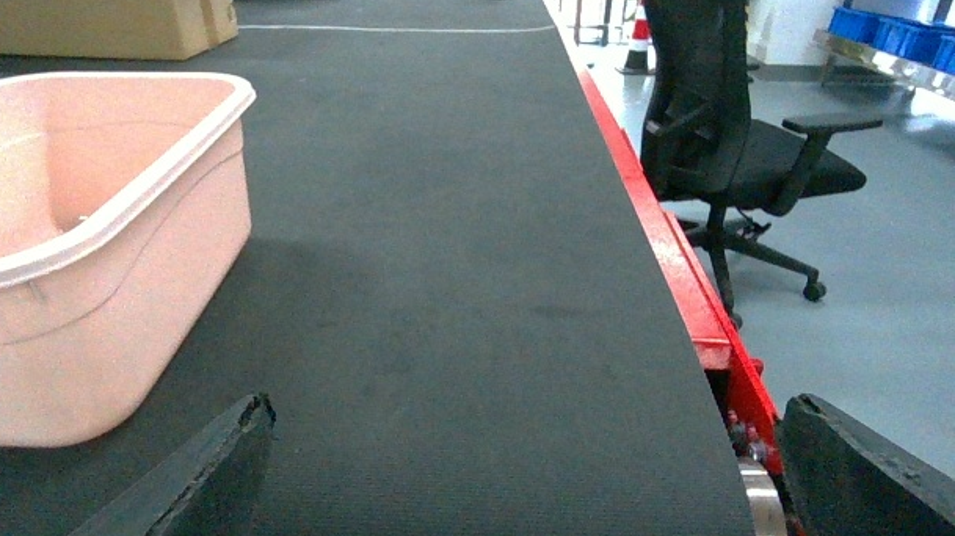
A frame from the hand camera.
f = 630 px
- How far is the fingertip position from the box at 76,242?
- 274 mm
